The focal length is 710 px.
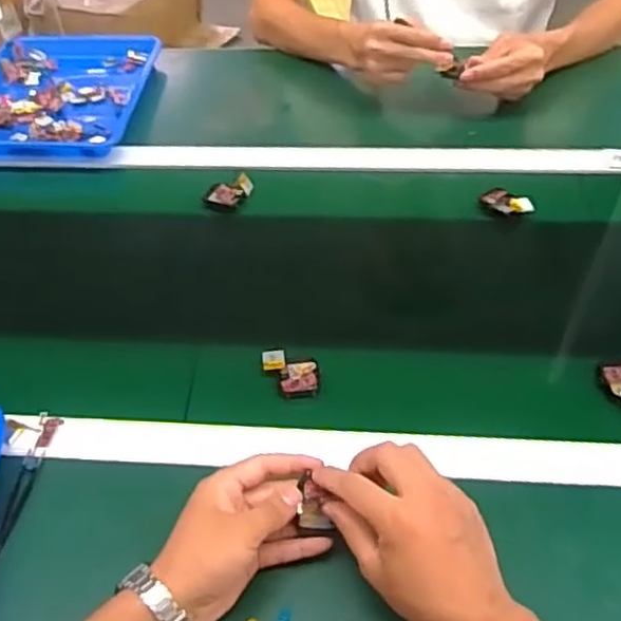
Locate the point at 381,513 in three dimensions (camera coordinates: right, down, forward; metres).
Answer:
(0.043, 0.123, 0.426)

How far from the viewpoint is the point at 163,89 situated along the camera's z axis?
105.4 cm

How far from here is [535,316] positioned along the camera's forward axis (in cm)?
112.0

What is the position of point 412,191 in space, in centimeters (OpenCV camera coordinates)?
(16.2, -18.9, 117.8)

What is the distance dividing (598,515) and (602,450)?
7.8cm

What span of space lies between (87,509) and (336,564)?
0.201m

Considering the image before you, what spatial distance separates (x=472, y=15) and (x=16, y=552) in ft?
3.212

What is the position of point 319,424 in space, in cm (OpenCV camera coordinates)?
(0.7, 9.7, 60.4)

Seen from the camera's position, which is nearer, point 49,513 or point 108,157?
point 49,513

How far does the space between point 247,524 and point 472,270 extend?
80.6 centimetres

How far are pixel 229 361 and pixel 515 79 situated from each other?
54.1 centimetres

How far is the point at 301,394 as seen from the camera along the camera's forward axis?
61.4 centimetres

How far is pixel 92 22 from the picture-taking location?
2310mm

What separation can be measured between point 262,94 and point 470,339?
513 mm

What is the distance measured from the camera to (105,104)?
97.6 cm

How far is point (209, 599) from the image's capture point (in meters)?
0.435

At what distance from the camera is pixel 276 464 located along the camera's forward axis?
1.604ft

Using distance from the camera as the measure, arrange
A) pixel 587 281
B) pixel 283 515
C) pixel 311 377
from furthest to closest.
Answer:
1. pixel 587 281
2. pixel 311 377
3. pixel 283 515

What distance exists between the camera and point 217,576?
43.4 cm

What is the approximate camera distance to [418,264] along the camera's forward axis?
1227 mm

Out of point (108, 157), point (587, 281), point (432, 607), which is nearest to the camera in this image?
point (432, 607)

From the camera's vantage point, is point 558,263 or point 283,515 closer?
point 283,515

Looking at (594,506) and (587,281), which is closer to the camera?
(594,506)
